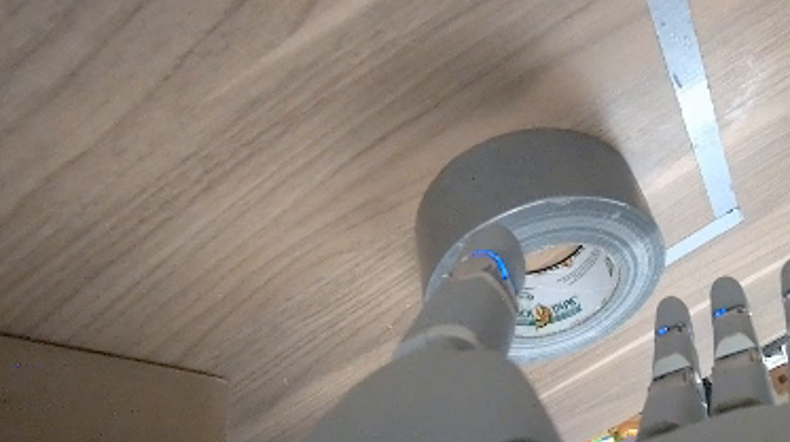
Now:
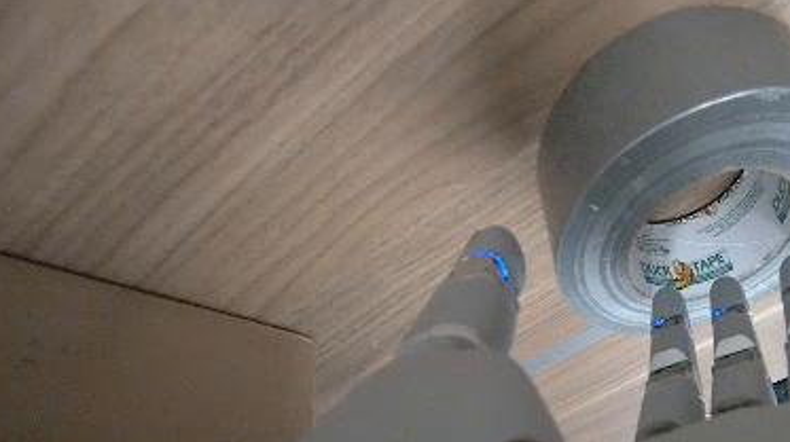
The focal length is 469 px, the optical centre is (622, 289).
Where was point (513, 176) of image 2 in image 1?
[396, 245]
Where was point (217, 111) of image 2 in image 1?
[145, 212]
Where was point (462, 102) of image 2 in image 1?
[348, 197]
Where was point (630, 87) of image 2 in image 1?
[471, 191]
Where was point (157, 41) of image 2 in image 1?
[99, 169]
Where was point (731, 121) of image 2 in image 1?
[540, 217]
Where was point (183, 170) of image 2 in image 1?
[114, 254]
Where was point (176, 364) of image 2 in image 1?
[102, 408]
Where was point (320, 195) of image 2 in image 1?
[232, 266]
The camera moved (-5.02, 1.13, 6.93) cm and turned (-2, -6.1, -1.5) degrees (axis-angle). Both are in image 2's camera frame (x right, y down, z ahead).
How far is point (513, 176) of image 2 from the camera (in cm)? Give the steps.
Same point in image 1: (396, 245)
Lens distortion: small, but non-square pixels can throw off triangulation
Depth by eye ≈ 21.2 cm
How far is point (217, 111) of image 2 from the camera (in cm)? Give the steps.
Same point in image 1: (145, 212)
Lens distortion: small, but non-square pixels can throw off triangulation
Depth by eye ≈ 15.8 cm
